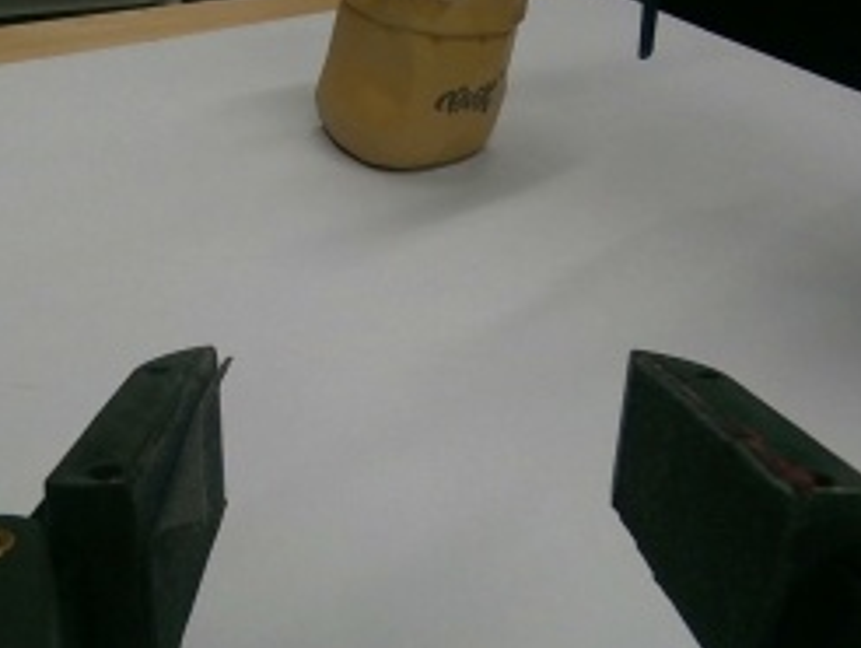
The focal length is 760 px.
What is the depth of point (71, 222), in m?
0.278
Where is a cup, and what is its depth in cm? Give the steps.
Location: (418, 57)
Edge pixels: (332, 35), (506, 75)
Span in pixels = √((506 - 332)² + (75 - 35)²) = 179 px
Physical span ≈ 7.6 cm
Depth = focal length × physical span / span in pixels = 760 × 7.6 / 179 = 32.3 cm
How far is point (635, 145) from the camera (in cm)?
39.5
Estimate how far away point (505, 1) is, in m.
0.304
